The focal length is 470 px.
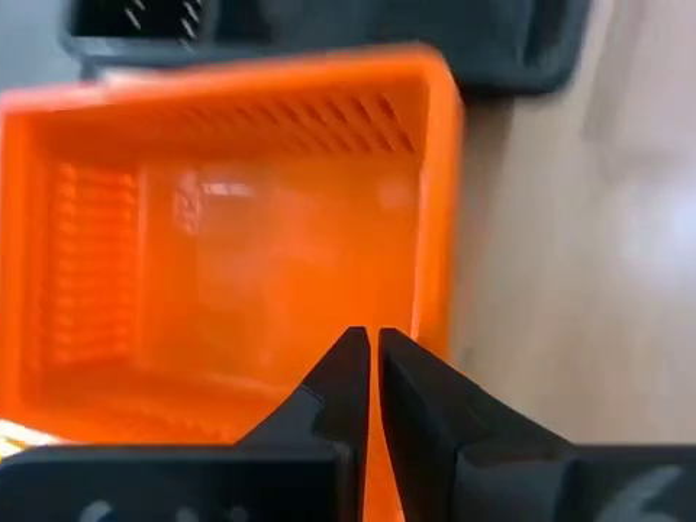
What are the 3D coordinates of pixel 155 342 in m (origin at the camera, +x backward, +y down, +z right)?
(-0.252, 0.045, -0.105)

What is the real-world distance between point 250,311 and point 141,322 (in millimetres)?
71

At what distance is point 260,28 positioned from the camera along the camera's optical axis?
258 millimetres

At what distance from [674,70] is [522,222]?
8.4cm

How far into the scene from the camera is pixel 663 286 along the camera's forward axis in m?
0.196

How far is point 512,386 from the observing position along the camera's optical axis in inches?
8.48

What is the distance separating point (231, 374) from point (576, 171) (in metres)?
0.188

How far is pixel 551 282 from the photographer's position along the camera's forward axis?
210 millimetres

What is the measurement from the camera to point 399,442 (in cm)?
8.4

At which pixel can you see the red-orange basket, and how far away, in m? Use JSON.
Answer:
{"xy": [225, 231], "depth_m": 0.237}

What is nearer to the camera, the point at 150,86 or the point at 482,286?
the point at 150,86

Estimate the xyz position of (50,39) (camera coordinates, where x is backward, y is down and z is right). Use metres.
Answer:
(-1.428, -0.693, -0.935)

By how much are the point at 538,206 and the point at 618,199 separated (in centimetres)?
3.1

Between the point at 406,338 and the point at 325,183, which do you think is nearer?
the point at 406,338

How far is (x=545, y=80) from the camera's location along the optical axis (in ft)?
0.683

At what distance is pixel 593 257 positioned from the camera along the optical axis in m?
0.205

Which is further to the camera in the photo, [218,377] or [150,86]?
[218,377]

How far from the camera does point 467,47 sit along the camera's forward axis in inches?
8.71
